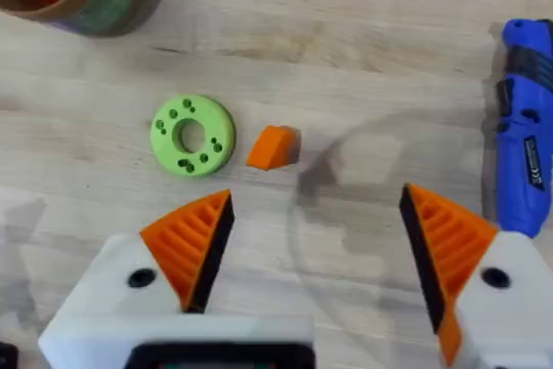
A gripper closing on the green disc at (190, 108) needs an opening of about 9 cm.
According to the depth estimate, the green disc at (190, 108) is 40 cm from the camera.
